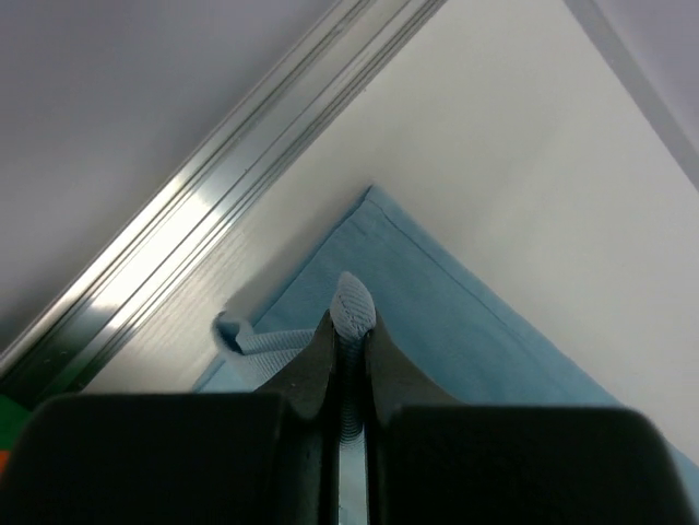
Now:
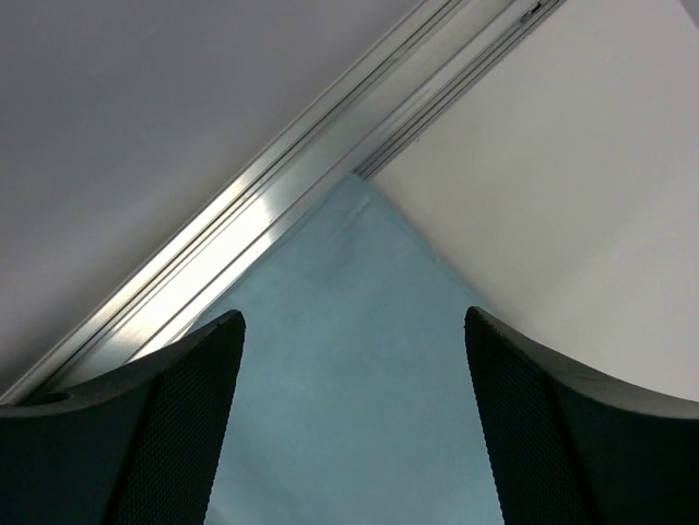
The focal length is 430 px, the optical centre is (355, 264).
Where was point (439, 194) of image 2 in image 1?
[385, 130]
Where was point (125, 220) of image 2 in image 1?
[128, 166]
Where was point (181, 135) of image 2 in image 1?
[173, 91]
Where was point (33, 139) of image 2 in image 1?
[43, 98]
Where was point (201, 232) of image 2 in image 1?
[193, 174]
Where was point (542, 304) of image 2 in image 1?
[470, 214]
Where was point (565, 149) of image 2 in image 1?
[476, 92]
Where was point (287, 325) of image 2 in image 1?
[274, 243]
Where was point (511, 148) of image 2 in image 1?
[436, 92]
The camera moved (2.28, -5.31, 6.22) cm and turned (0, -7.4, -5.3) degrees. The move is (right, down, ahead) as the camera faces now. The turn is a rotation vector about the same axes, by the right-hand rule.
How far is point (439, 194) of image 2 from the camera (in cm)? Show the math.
Match in image 1: (385, 130)
Lens distortion: small
Without the rotation = (385, 130) rotated by (0, 7.4, 5.3) degrees = (454, 133)
Parallax in y = 133 - 194 = -61 px
Pixels from centre = 133 - 264 = -131 px
Depth = (focal length × move down - pixels from centre × move ahead) / parallax = (430 × (-5.31) - (-131) × 6.22) / (-61) = (-2283.3 - (-814.82)) / (-61) = -1468.48 / (-61) = 24.1 cm
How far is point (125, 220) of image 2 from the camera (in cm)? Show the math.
Match in image 1: (128, 166)
Lens distortion: small
Without the rotation = (128, 166) rotated by (0, 7.4, 5.3) degrees = (204, 154)
Parallax in x = 204 - 125 = 79 px
Pixels from centre = 204 - 355 = -151 px
Depth = (focal length × move right - pixels from centre × move ahead) / parallax = (430 × 2.28 - (-151) × 6.22) / 79 = (980.4 - (-939.22)) / 79 = 1919.62 / 79 = 24.3 cm
